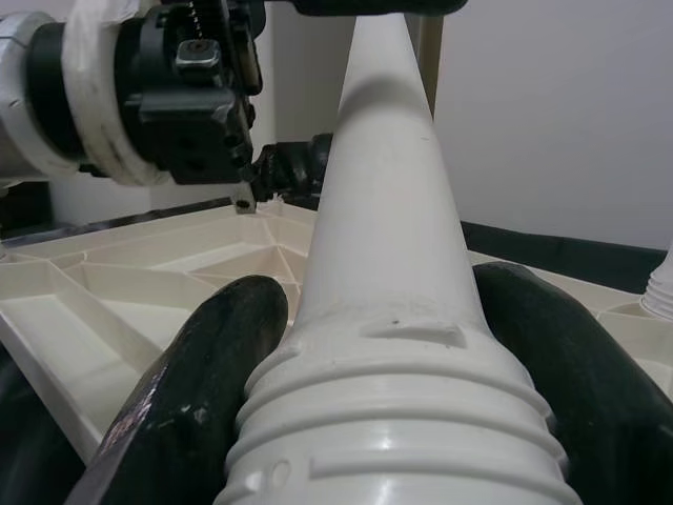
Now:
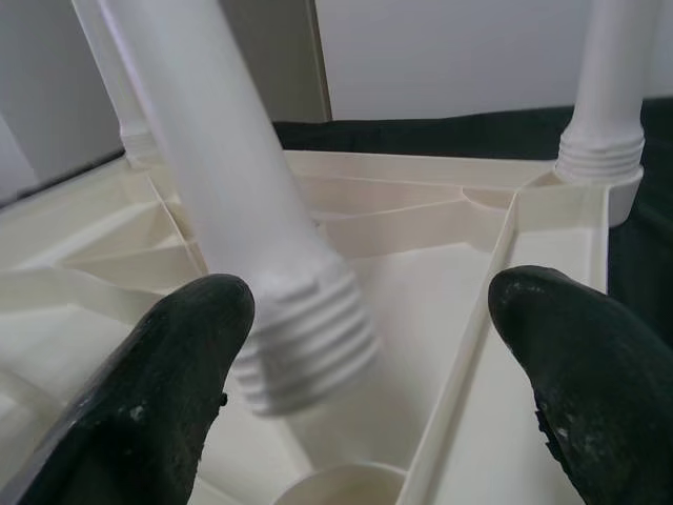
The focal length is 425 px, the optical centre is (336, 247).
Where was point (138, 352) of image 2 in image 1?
on the gripper
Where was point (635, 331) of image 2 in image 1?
on the gripper
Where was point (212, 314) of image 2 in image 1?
on the gripper
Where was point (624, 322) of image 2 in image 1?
on the gripper
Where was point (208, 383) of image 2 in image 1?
on the gripper
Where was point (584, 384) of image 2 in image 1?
on the gripper
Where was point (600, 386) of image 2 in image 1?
on the gripper
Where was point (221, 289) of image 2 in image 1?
on the gripper
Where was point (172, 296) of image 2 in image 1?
on the gripper
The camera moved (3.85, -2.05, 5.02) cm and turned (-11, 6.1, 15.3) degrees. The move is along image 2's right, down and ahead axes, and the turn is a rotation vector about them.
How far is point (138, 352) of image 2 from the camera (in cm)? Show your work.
Same point in image 1: it moves with the camera, so can't triangulate
Depth by eye ≈ 6.5 cm
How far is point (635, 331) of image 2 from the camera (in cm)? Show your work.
Same point in image 1: it moves with the camera, so can't triangulate
Depth by eye ≈ 6.7 cm
